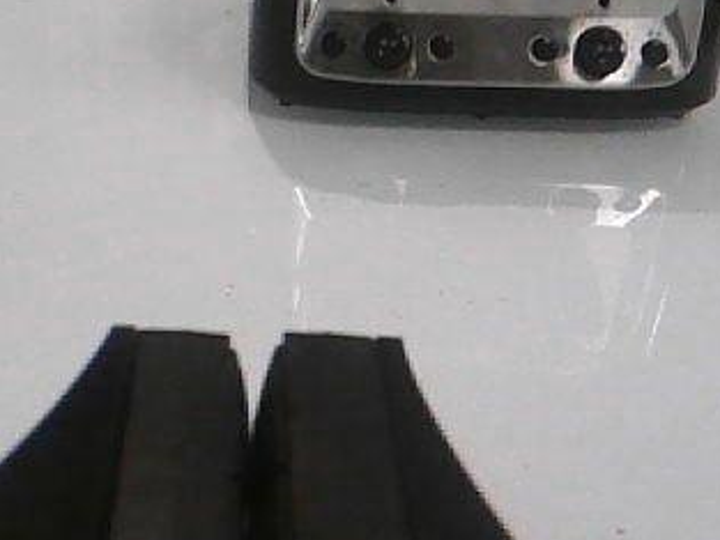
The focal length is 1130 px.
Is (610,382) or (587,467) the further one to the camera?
(610,382)

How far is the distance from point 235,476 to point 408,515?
15 mm

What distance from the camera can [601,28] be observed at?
618 millimetres

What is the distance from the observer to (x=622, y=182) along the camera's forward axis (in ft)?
1.933

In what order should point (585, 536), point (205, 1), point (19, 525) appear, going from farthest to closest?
1. point (205, 1)
2. point (585, 536)
3. point (19, 525)

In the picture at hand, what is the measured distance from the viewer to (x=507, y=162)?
603 mm

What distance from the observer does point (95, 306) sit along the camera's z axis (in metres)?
0.462

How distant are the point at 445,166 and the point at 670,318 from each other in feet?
0.515

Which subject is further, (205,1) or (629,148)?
(205,1)

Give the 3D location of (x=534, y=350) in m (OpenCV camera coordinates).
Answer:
(0.068, 0.031, 0.456)

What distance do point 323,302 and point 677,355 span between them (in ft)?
0.460

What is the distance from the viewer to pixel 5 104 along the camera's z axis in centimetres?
63.5

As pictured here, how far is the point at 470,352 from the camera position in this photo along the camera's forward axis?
45.2 cm

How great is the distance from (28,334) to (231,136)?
0.206 meters

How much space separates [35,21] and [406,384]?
2.341ft

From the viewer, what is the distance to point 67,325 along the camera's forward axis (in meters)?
0.450

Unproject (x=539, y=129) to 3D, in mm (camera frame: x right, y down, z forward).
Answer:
(100, -79, 640)

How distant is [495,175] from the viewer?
0.590 meters

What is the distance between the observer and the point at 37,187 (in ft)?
1.802

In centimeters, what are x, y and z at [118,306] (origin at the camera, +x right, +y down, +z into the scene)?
(-10.0, 1.5, 46.3)

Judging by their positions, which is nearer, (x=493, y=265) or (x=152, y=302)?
(x=152, y=302)

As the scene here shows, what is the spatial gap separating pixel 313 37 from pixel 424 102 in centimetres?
7.2

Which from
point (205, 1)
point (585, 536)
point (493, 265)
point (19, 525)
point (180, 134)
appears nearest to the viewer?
point (19, 525)
